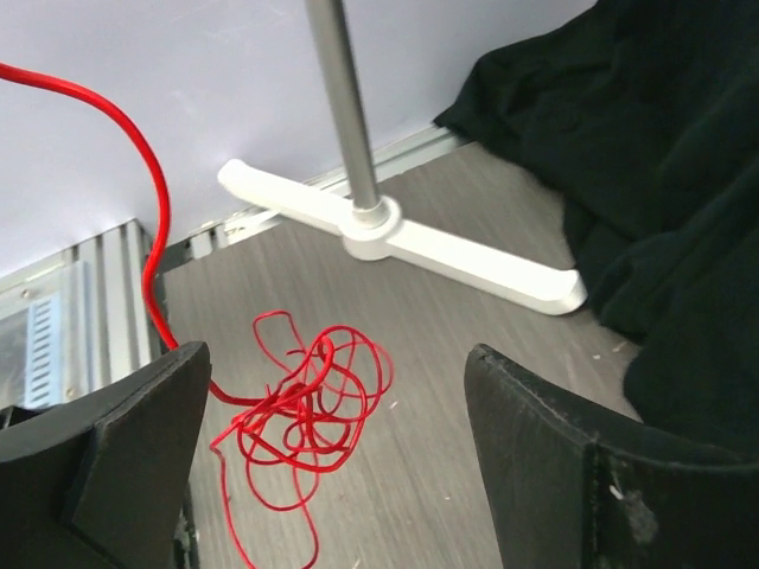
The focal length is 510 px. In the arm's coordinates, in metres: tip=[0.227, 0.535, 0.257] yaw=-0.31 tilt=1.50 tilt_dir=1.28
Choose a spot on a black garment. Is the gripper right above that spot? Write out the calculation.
Black garment: pixel (669, 107)
Spot straight below the gripper: (421, 524)
Gap right in the picture ≈ 0.218 m
Gap up in the picture ≈ 0.259 m
Picture right, in the arm's axes = (cos(yaw), sin(yaw)) = (cos(-0.31), sin(-0.31)) = (0.952, -0.305)
Picture up, in the arm's axes = (-sin(yaw), cos(yaw)) = (0.305, 0.952)
Move = gap right · picture right + gap up · picture up = 0.218 · (0.952, -0.305) + 0.259 · (0.305, 0.952) = (0.287, 0.180) m
New position = tip + move = (0.227, 0.535) + (0.287, 0.180) = (0.514, 0.715) m
Length of the move = √(0.287² + 0.180²) = 0.339 m
Lined up (within 0.02 m)? 0.339 ≥ 0.02, so no
